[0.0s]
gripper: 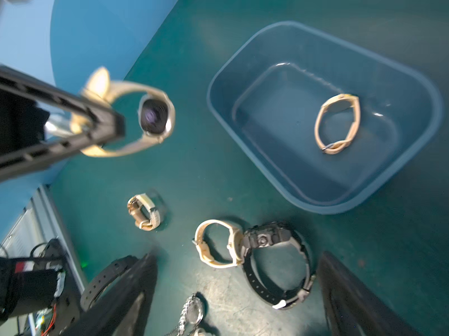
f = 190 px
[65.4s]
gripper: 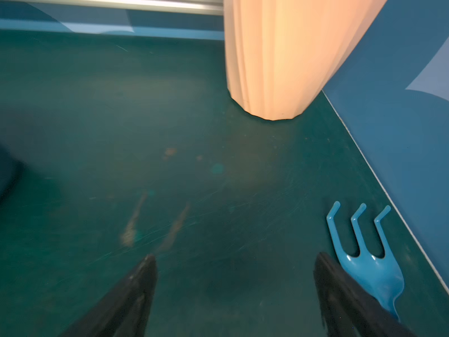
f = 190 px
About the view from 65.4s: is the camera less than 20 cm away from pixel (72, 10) no
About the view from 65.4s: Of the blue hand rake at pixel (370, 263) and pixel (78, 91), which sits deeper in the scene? pixel (78, 91)
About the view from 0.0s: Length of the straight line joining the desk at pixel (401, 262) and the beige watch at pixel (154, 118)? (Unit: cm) 25.8
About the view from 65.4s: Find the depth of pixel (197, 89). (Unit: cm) 34.4
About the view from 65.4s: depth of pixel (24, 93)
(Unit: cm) 29.1
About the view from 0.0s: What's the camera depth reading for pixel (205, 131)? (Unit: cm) 35.0
